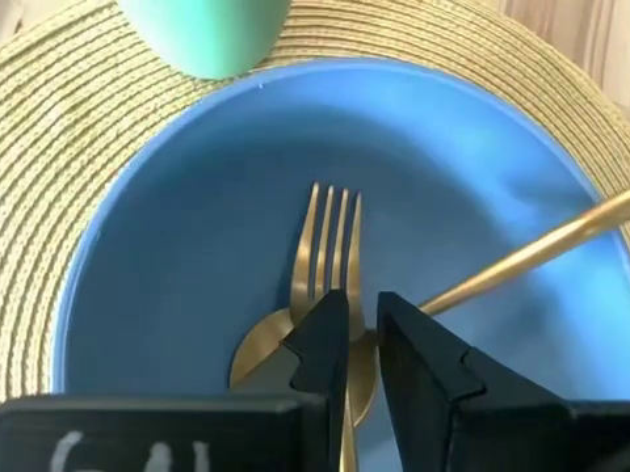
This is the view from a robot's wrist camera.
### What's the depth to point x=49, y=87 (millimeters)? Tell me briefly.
Depth: 182 millimeters.

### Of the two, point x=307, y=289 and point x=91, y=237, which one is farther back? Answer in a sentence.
Point x=307, y=289, it's more distant.

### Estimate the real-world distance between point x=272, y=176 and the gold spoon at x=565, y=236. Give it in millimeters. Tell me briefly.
About 92 millimeters.

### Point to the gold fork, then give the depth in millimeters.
x=302, y=283, 155 millimeters

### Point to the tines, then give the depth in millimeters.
x=355, y=262, 158 millimeters

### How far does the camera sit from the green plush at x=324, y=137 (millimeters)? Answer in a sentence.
The camera can't see the green plush from here.

